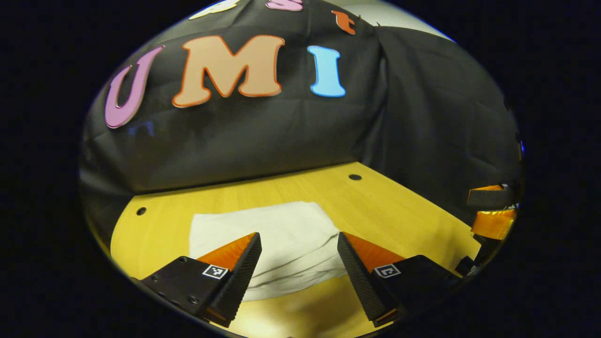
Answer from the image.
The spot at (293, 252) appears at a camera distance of 238 millimeters.
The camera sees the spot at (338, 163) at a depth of 653 millimeters.
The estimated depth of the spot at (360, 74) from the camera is 484 millimeters.
